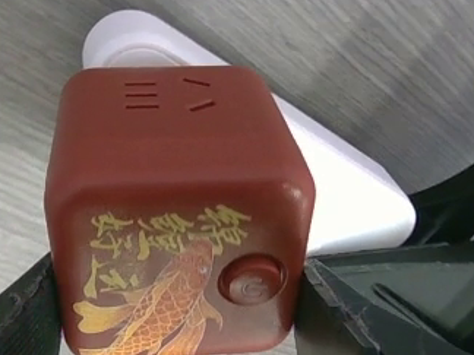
Operator: whats the distance to the red cube @ (176, 214) from the gripper fingers
Answer in a sentence.
Robot: It's 4 centimetres.
